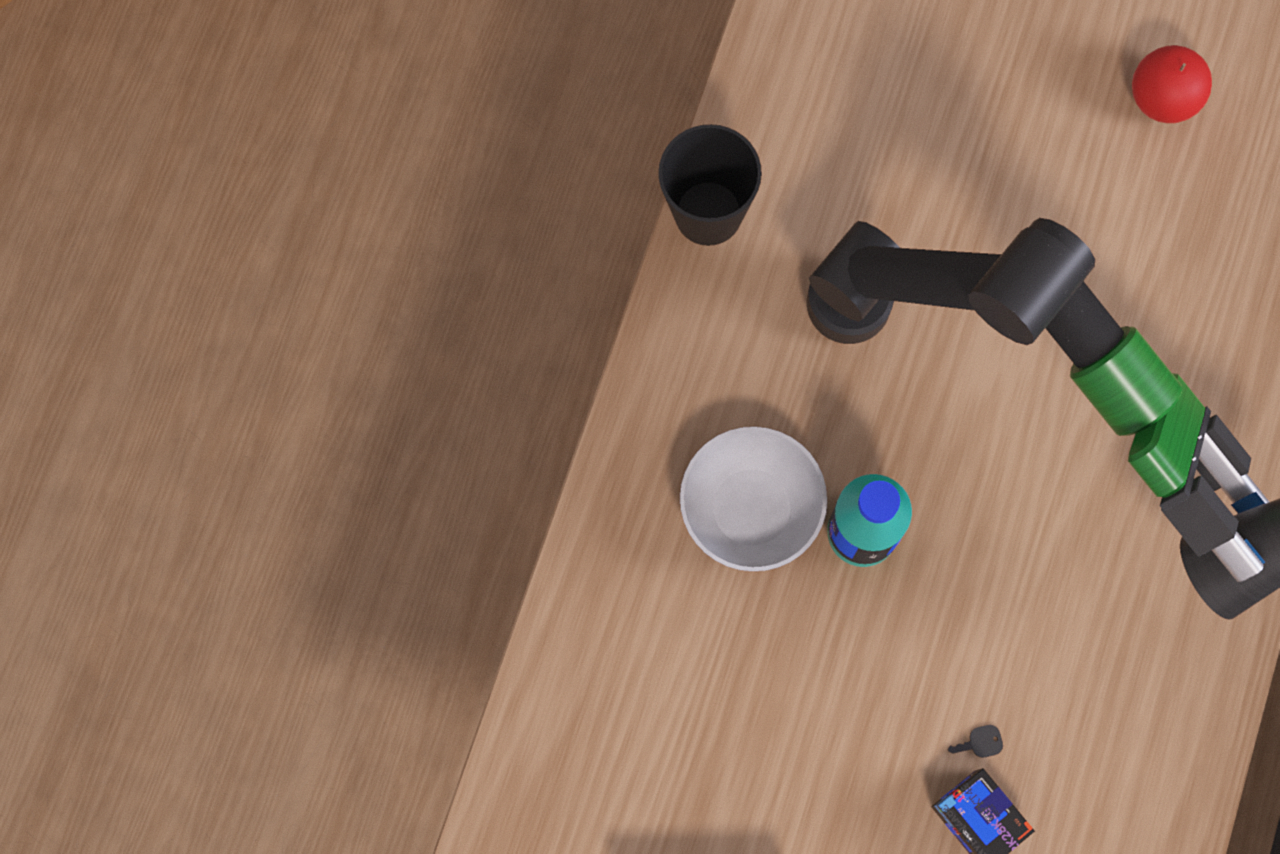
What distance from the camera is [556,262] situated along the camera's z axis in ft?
7.36

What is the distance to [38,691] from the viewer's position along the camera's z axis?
2.14 metres

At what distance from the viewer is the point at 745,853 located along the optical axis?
146.0 centimetres

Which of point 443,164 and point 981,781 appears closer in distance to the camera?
point 981,781

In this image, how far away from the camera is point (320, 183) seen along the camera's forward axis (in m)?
2.27

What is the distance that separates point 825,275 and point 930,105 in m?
0.24

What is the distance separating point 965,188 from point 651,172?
744 mm

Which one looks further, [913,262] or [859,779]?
[859,779]

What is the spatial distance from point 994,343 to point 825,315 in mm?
147

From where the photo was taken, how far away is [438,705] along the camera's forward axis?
2128 mm

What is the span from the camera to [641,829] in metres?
1.47

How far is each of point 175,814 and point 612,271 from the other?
805 mm

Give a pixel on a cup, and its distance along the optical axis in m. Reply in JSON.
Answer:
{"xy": [709, 181], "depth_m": 1.578}

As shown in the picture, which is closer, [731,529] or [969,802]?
[969,802]

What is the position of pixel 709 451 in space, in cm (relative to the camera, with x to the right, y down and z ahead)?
(5.6, 2.0, 149.8)

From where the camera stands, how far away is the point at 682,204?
157.7 centimetres

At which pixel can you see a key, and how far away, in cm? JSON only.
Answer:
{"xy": [981, 742], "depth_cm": 147.1}

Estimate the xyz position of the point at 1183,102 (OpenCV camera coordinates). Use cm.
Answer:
(44.8, -26.7, 153.8)

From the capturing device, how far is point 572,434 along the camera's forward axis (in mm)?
2196
